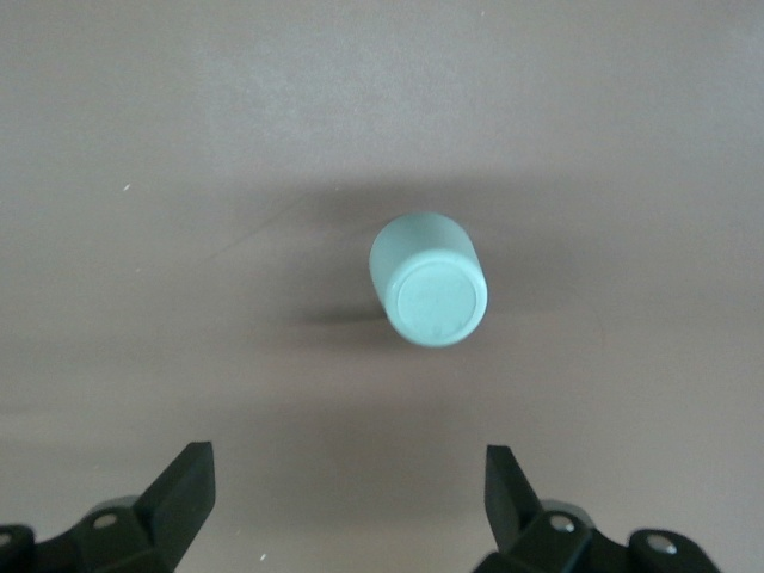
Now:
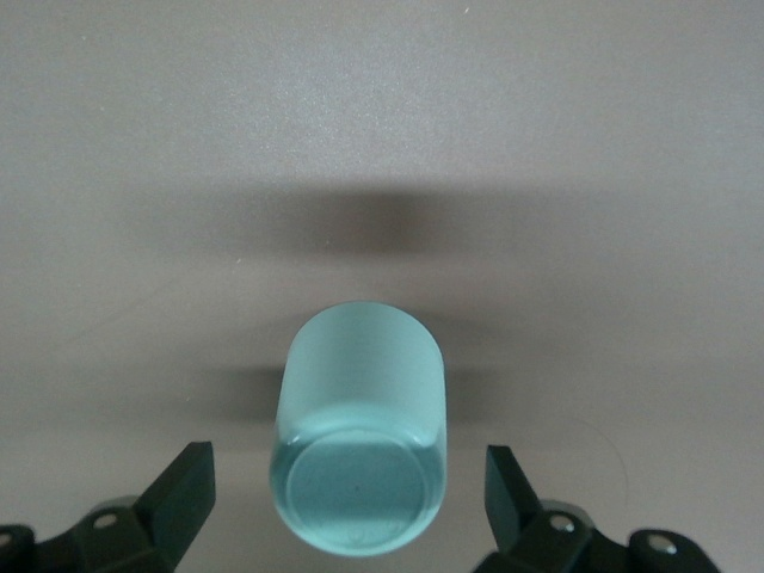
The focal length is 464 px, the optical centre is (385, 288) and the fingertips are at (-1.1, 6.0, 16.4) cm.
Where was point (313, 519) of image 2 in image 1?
[412, 321]
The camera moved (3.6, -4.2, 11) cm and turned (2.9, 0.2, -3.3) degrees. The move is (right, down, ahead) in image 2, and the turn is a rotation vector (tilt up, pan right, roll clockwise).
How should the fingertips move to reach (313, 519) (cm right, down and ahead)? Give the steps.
Same point in image 1: (412, 321)
Lens distortion: small
With the camera's turn undone = (412, 321) rotated by (-2.9, -0.2, 3.3) degrees = (408, 346)
Shift in y = 346 - 519 = -173 px
Pixels from centre = 346 - 288 = 58 px
Depth = (focal length * move down - pixels from centre * move ahead) / shift = (464 * (-4.2) - 58 * 11) / (-173) = (-1948.8 - 638) / (-173) = -2586.8 / (-173) = 15.0 cm
Right of the camera = (x - centre x) * depth / focal length = (313 - 385) * 15.0 / 464 = -2.3 cm
Down from the camera = (y - centre y) * depth / focal length = (519 - 288) * 15.0 / 464 = 7.5 cm
Offset = (right, down, depth) - fingertips = (-2.3, 7.5, 15.0) - (-1.1, 6.0, 16.4) = (-1.2, 1.5, -1.4) cm
Is that point where the fingertips would close? maybe
